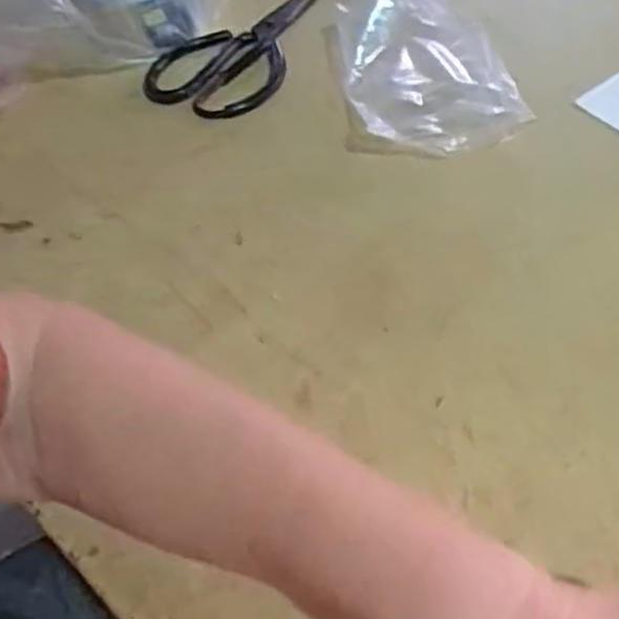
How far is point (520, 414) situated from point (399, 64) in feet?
0.982

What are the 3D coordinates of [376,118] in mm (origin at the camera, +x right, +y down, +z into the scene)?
(50, -137, 567)

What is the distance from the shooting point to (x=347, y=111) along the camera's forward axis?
0.610 metres

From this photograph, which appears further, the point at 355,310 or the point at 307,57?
the point at 307,57

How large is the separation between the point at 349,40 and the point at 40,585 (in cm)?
46.2

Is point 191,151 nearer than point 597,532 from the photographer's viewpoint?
No

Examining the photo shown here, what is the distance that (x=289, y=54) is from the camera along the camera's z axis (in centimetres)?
65.8

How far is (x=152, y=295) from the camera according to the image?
1.642 ft

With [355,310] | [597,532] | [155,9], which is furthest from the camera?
[155,9]

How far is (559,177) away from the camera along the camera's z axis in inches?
20.59

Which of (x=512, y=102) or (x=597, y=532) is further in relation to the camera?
(x=512, y=102)

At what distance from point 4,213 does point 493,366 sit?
0.338 metres

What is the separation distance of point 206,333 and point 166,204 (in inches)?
4.58

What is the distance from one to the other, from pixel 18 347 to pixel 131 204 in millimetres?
225

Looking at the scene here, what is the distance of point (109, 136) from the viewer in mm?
611

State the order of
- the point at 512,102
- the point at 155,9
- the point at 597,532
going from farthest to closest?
1. the point at 155,9
2. the point at 512,102
3. the point at 597,532

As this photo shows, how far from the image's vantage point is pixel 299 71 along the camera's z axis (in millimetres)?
642

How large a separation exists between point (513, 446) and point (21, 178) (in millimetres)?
381

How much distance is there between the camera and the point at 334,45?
0.639m

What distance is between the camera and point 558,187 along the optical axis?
1.689 ft

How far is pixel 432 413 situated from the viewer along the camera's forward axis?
0.422 m

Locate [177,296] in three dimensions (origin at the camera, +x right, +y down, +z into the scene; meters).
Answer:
(-0.074, -0.007, 0.496)

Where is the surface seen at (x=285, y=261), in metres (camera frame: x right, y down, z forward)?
(-0.011, -0.029, 0.498)
